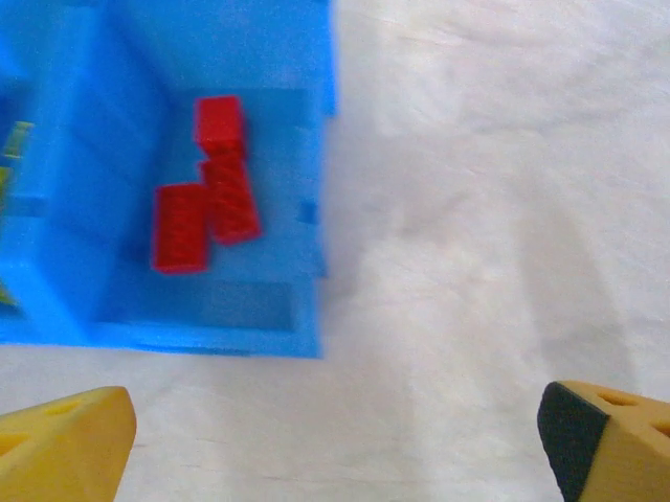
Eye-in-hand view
<question>Does the red lego brick at (x=180, y=232) lie left or right of the jaws?</question>
<answer>left</answer>
<question>How far must the jaws travel forward to reach the level of the red lego brick at (x=180, y=232) (cm)?</question>
<answer>20.5</answer>
